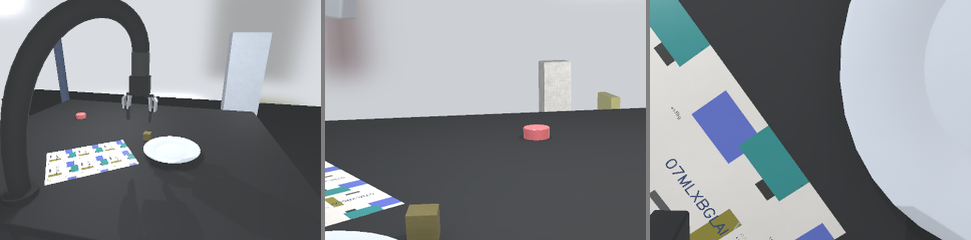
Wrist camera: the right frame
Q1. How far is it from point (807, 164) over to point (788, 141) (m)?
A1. 0.018 m.

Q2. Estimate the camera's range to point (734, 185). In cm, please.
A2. 24.1 cm.

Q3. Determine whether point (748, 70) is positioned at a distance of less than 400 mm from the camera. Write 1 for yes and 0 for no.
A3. 1

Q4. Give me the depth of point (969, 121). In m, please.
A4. 0.228 m.

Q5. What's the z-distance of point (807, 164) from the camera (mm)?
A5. 238 mm.

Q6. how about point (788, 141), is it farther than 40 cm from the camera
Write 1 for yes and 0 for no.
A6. 0

